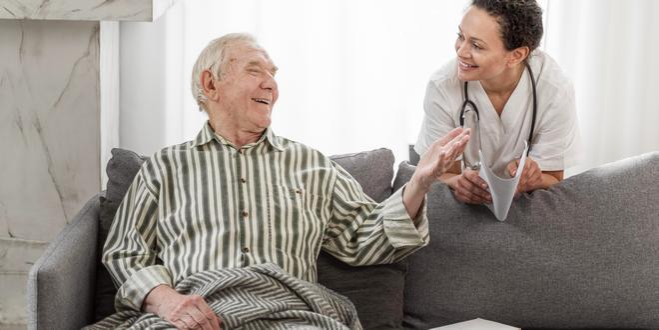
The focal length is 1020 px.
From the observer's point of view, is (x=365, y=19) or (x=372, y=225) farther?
(x=365, y=19)

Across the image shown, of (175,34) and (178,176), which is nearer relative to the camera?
(178,176)

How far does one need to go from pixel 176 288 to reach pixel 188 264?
0.07 metres

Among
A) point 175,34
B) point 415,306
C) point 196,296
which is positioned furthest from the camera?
point 175,34

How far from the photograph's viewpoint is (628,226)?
2.50 m

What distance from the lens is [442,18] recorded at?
3348 millimetres

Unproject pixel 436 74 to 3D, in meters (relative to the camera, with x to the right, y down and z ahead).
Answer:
(0.27, -0.23, 2.59)

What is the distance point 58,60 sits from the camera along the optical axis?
107 inches

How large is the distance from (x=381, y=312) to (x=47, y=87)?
43.0 inches

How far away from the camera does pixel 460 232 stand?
2498 mm

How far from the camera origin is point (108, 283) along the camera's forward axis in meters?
2.35

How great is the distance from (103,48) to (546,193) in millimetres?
1251

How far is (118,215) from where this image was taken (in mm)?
2342

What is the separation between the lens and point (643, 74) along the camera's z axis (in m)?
3.41

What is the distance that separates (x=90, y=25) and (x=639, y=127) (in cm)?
186

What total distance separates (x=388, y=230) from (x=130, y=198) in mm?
599

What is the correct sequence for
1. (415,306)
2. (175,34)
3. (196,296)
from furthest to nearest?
(175,34)
(415,306)
(196,296)

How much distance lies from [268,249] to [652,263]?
95 centimetres

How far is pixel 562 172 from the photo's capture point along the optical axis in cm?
263

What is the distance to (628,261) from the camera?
248 centimetres

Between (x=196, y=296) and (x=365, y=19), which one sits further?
(x=365, y=19)

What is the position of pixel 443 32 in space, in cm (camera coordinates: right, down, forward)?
(38, -44, 336)

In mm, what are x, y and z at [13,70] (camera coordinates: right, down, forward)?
(-845, -252, 2732)
